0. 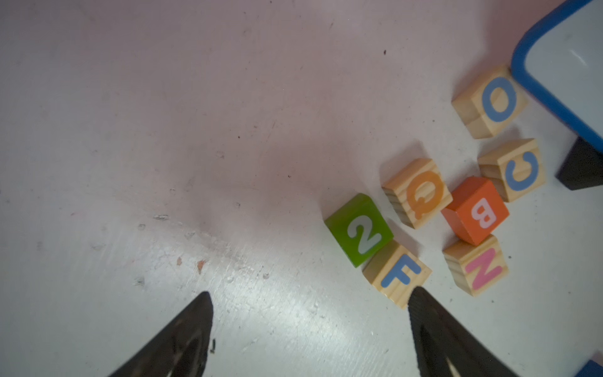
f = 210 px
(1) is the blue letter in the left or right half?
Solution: right
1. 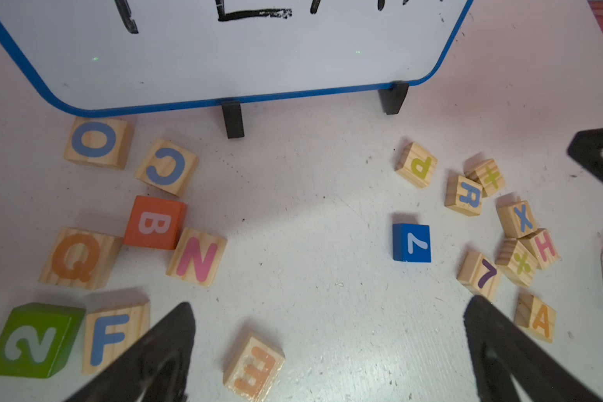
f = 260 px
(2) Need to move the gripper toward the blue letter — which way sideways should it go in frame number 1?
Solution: left
